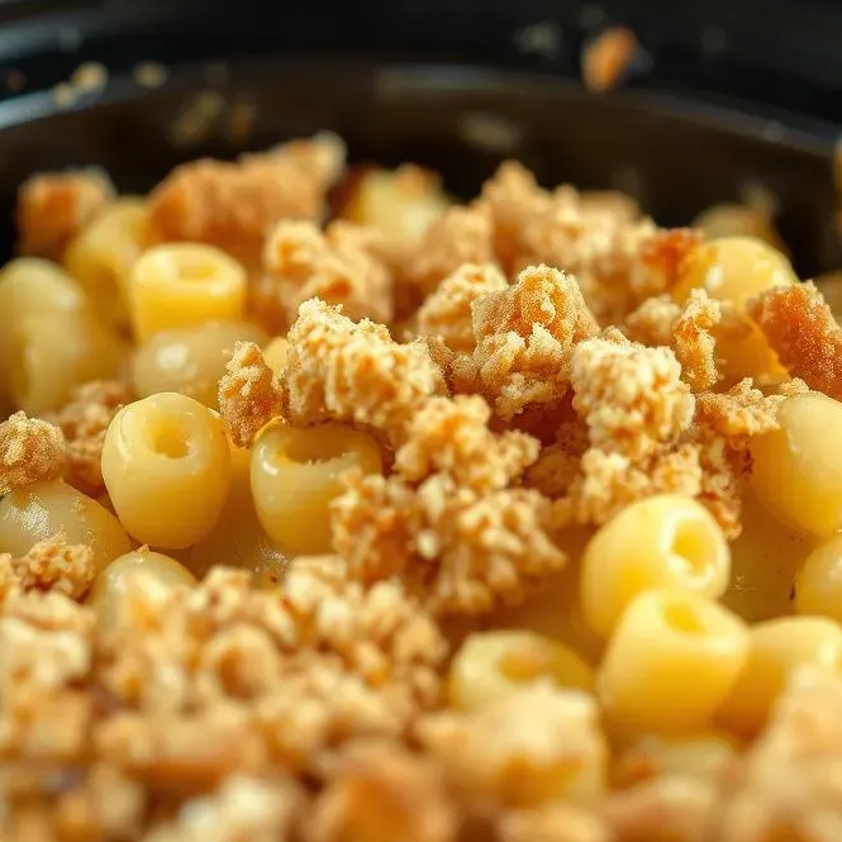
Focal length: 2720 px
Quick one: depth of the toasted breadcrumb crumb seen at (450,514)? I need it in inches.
8.3

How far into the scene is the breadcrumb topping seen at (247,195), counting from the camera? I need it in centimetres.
25.3

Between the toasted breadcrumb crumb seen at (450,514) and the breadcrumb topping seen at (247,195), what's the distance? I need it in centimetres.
5.4

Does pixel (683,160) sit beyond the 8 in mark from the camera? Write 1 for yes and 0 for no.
1

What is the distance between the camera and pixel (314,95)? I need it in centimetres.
26.9

